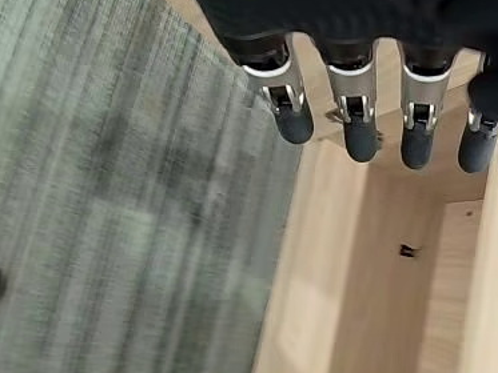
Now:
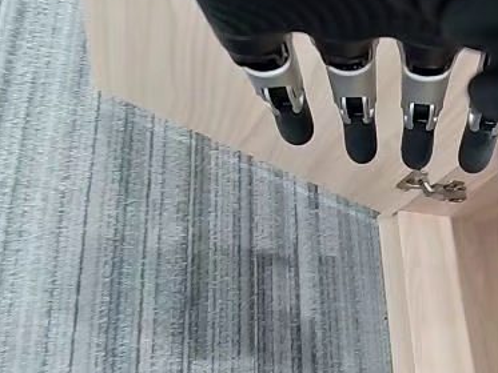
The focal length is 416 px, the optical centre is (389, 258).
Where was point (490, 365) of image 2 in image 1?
[358, 291]
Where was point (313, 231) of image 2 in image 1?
[240, 126]
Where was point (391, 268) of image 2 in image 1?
[303, 184]
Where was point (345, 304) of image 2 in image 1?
[250, 200]
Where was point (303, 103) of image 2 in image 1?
on the gripper
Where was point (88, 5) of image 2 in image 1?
out of view
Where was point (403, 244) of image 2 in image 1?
[319, 167]
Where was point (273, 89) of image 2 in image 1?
on the gripper
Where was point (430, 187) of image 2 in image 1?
hidden
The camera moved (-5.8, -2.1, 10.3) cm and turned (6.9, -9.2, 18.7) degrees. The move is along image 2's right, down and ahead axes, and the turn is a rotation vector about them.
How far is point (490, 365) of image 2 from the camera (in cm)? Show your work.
Same point in image 1: (358, 291)
Lens distortion: small
Without the rotation = (358, 291) rotated by (-6.9, 9.2, -18.7) degrees = (445, 339)
Parallax in x = 445 - 490 = -45 px
Pixels from centre = 445 - 389 = 56 px
Depth = (focal length * move right - pixels from centre * move ahead) / parallax = (416 * (-5.8) - 56 * 10.3) / (-45) = (-2412.8 - 576.8) / (-45) = -2989.6 / (-45) = 66.4 cm
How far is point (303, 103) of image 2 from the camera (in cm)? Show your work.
Same point in image 1: it moves with the camera, so can't triangulate
Estimated depth ≈ 16.9 cm
